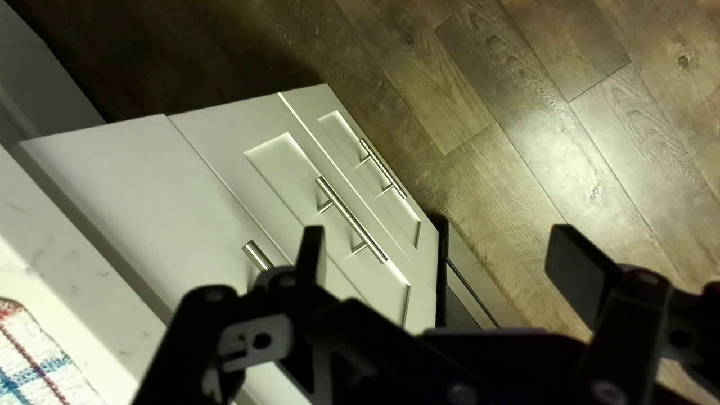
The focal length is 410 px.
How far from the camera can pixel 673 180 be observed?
97.4 cm

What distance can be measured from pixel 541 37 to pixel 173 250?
0.92 metres

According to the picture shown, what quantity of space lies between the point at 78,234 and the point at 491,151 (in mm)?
940

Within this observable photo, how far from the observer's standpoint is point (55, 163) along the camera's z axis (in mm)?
300

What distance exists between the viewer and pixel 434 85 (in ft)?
3.33

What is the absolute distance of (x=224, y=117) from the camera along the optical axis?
1.761 ft

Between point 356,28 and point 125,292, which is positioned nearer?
point 125,292

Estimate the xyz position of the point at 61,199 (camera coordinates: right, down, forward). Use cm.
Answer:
(-20.9, -0.2, 28.6)

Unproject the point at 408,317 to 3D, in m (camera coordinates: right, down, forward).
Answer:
(0.070, 0.175, 0.631)

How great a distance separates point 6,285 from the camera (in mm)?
236

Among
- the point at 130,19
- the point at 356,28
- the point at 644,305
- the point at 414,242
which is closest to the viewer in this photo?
the point at 644,305

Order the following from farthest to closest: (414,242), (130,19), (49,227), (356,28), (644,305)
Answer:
(130,19) > (356,28) > (414,242) > (49,227) > (644,305)

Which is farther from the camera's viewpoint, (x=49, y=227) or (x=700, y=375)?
(x=49, y=227)

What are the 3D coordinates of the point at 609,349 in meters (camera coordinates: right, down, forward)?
(0.048, 0.029, 0.081)

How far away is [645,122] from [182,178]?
1004mm

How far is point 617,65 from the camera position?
3.035 feet

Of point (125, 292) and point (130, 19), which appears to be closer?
point (125, 292)

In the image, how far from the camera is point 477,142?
104.0 centimetres

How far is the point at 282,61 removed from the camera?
1.08m

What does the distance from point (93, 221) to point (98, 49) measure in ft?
3.80

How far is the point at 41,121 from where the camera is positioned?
3.585 feet

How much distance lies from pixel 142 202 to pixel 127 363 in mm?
146

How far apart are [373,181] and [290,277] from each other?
30.37 inches
